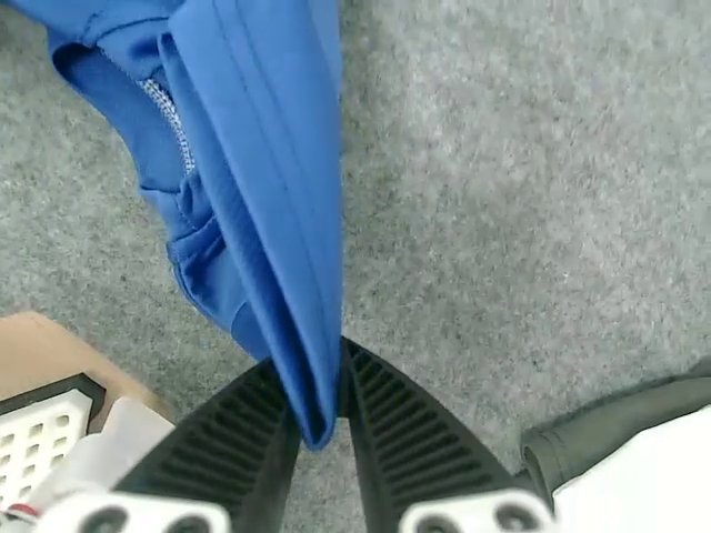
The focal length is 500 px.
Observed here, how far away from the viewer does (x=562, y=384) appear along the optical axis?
30.7 cm

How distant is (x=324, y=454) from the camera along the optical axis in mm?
259

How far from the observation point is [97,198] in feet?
0.71

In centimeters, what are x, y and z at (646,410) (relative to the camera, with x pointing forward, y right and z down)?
(30.7, 17.1, 8.8)

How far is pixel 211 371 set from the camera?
23.7 centimetres

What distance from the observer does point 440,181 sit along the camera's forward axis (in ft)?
0.87

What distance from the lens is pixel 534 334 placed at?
0.30 m

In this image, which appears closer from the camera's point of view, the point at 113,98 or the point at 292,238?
the point at 292,238

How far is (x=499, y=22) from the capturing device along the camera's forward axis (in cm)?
26.4

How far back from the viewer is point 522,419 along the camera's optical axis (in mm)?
301

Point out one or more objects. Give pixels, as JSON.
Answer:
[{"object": "blue shirt", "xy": [268, 167]}]

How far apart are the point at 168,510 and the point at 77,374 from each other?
0.605 ft

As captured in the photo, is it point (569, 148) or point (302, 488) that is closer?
point (302, 488)

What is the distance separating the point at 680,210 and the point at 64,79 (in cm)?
34.4

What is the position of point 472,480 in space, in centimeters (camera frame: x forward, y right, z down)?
(8.4, 1.8, 3.6)

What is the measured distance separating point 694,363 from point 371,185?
0.835 feet

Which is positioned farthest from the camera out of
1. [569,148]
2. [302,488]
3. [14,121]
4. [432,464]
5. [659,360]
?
[659,360]

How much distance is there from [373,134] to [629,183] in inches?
6.43
